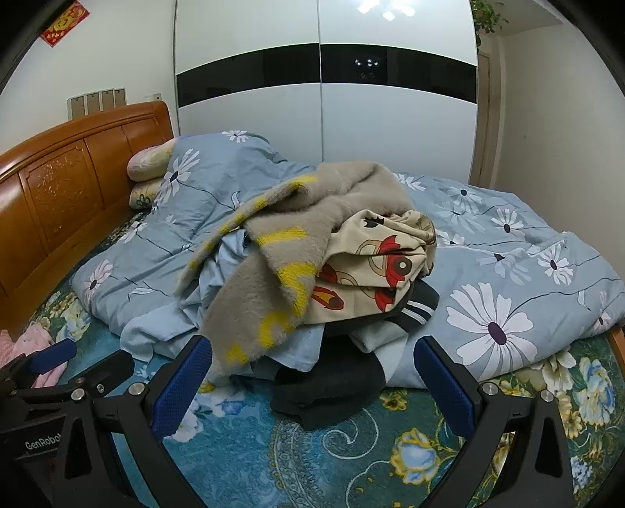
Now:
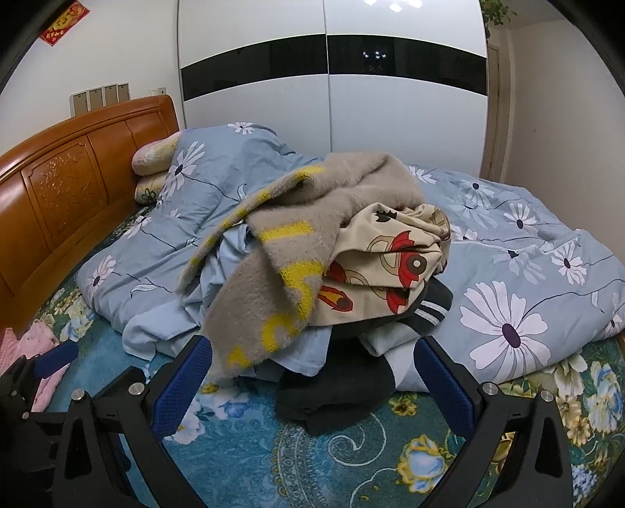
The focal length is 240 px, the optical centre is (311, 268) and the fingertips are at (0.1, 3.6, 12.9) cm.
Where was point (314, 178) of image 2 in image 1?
[307, 187]
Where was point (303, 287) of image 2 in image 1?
[298, 286]
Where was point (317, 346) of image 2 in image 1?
[311, 342]
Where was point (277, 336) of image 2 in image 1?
[274, 333]
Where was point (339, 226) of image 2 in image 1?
[331, 231]
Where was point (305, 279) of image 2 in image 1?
[299, 279]
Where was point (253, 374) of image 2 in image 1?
[250, 371]
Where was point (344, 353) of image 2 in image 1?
[335, 349]
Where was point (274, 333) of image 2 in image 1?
[270, 330]
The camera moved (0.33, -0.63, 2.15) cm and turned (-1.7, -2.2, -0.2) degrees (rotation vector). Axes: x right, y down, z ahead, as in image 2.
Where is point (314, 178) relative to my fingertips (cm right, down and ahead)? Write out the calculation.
In image 1: (307, 187)
Lens distortion: small
Without the rotation = (307, 187) rotated by (1.7, 2.2, 0.2) degrees = (317, 179)
Shift in x = 317 - 314 = 3 px, too small to triangulate
Estimated depth ≈ 24.0 cm
Right of the camera ≈ 0.3 cm
Down from the camera ≈ -9.4 cm
Offset = (right, down, depth) - fingertips = (0.3, -9.4, 24.0) - (0.1, 3.6, 12.9) = (0.2, -13.0, 11.1) cm
Between the fingers? no
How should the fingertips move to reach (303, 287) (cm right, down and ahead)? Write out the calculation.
In image 1: (298, 286)
Lens distortion: small
Without the rotation = (298, 286) rotated by (1.7, 2.2, 0.2) degrees = (307, 279)
Shift in y = 279 - 287 = -8 px, too small to triangulate
Estimated depth ≈ 21.8 cm
Right of the camera = (x - centre x) * depth / focal length = (303 - 311) * 21.8 / 240 = -0.7 cm
Down from the camera = (y - centre y) * depth / focal length = (287 - 268) * 21.8 / 240 = 1.7 cm
Offset = (right, down, depth) - fingertips = (-0.7, 1.7, 21.8) - (0.1, 3.6, 12.9) = (-0.8, -1.9, 8.9) cm
Between the fingers? no
